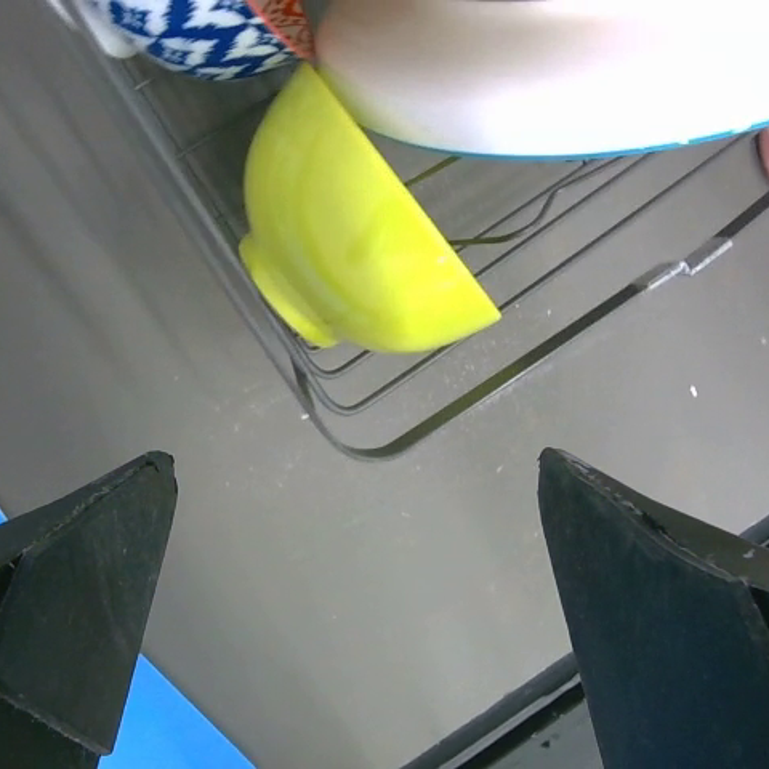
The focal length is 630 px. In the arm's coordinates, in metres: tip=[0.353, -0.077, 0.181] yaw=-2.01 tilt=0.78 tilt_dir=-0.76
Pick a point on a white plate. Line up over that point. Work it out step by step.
White plate: pixel (553, 79)
Spot straight below the gripper: (256, 381)
Gap right in the image ≈ 0.046 m
Gap up in the image ≈ 0.089 m
Image right, in the arm's axes = (cos(yaw), sin(yaw)) = (cos(-2.01), sin(-2.01)) = (-0.425, -0.905)
Image up, in the arm's axes = (-sin(yaw), cos(yaw)) = (0.905, -0.425)
Move = gap right * image right + gap up * image up = 0.046 * (-0.425, -0.905) + 0.089 * (0.905, -0.425) = (0.061, -0.079) m
Target = tip + move = (0.353, -0.077) + (0.061, -0.079) = (0.414, -0.156) m
Length of the move = sqrt(0.061^2 + (-0.079)^2) = 0.100 m
Lined up to begin with (within 0.02 m)? 0.100 >= 0.02, so no
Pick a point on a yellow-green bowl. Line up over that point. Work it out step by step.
Yellow-green bowl: pixel (343, 252)
Spot straight below the gripper: (256, 381)
Gap right in the image ≈ 0.010 m
Gap up in the image ≈ 0.053 m
Image right, in the arm's axes = (cos(yaw), sin(yaw)) = (cos(-2.01), sin(-2.01)) = (-0.425, -0.905)
Image up, in the arm's axes = (-sin(yaw), cos(yaw)) = (0.905, -0.425)
Move = gap right * image right + gap up * image up = 0.010 * (-0.425, -0.905) + 0.053 * (0.905, -0.425) = (0.044, -0.032) m
Target = tip + move = (0.353, -0.077) + (0.044, -0.032) = (0.397, -0.109) m
Length of the move = sqrt(0.044^2 + (-0.032)^2) = 0.054 m
Lined up to begin with (within 0.02 m)? 0.054 >= 0.02, so no
